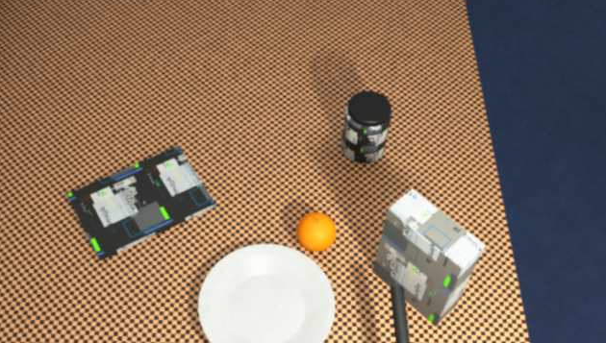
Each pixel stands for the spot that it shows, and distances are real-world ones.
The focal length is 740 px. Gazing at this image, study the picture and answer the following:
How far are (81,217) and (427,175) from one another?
66.7cm

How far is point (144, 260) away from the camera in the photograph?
131.4 centimetres

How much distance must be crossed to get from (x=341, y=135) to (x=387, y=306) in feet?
1.176

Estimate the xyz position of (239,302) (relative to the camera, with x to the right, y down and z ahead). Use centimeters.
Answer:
(-11.0, 22.5, 127.2)

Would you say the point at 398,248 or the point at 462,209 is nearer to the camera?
the point at 398,248

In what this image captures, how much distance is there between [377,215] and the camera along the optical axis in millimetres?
1395

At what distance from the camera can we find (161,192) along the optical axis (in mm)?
1391

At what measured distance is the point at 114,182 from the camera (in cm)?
140.1

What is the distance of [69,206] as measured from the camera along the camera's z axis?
1375 mm

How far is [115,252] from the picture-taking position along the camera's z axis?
131.5 cm

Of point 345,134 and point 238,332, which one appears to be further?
point 345,134

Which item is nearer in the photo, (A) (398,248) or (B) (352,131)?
(A) (398,248)

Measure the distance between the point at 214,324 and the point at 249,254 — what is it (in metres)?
0.144

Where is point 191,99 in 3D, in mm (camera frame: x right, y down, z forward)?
(-234, -152, 1545)

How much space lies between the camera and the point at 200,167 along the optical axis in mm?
1442

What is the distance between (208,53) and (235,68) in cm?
7.7

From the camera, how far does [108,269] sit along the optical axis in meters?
1.300

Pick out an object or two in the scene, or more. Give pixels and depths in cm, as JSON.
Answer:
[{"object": "book", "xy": [139, 202], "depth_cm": 137.6}, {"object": "box", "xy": [426, 256], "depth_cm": 115.5}, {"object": "jar", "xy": [366, 127], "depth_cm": 137.5}, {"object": "plate", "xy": [266, 306], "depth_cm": 126.9}]
